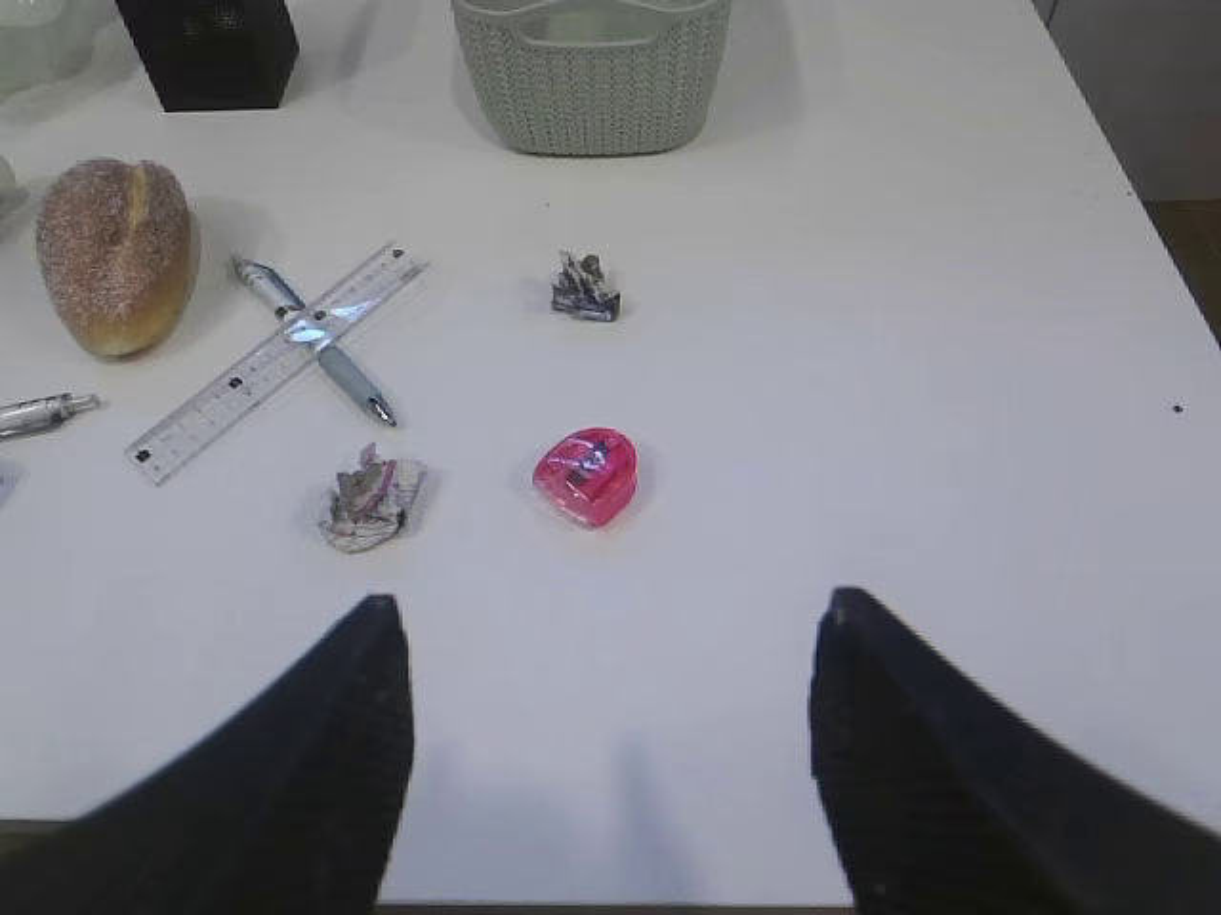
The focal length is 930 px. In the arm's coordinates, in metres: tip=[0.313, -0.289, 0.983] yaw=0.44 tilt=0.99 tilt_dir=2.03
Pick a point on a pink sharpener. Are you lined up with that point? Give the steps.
Pink sharpener: at (588, 475)
Going straight down, the gripper lands at: (613, 862)
Offset right in the picture ≈ -0.008 m
Offset up in the picture ≈ 0.143 m
Picture right, in the arm's axes = (cos(yaw), sin(yaw)) = (cos(0.44), sin(0.44)) = (0.905, 0.426)
Picture up, in the arm's axes = (-sin(yaw), cos(yaw)) = (-0.426, 0.905)
Move = offset right × picture right + offset up × picture up = -0.008 × (0.905, 0.426) + 0.143 × (-0.426, 0.905) = (-0.068, 0.126) m
Target = tip + move = (0.313, -0.289) + (-0.068, 0.126) = (0.245, -0.163) m
Length of the move = √((-0.068)² + 0.126²) = 0.143 m
Lined up (within 0.02 m)? 0.143 ≥ 0.02, so no
